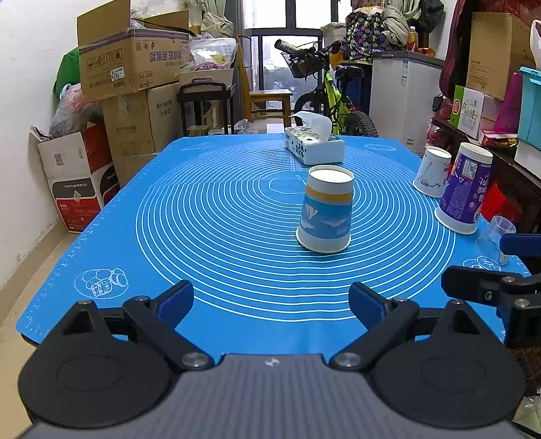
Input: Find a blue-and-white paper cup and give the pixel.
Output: 326,210
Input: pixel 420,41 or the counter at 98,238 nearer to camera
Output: the counter at 98,238
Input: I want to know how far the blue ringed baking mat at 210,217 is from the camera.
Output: 35.2 centimeters
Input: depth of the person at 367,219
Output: No person in view, so I can't say.
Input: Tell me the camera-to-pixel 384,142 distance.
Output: 66.4 centimeters
